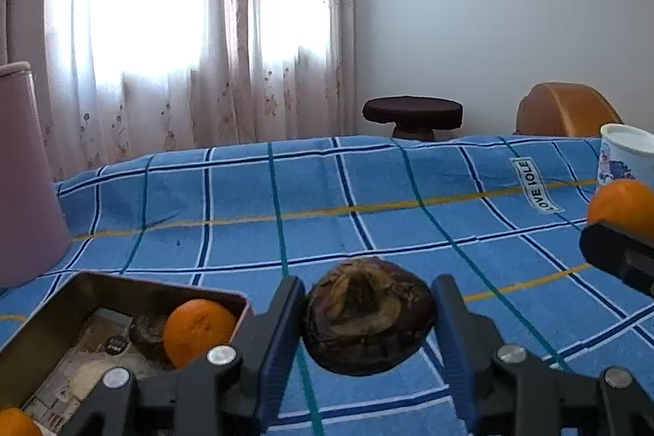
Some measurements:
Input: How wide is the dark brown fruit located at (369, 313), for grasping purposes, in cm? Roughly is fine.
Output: 4 centimeters
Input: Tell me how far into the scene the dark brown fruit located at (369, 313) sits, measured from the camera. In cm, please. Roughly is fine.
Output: 10 centimeters
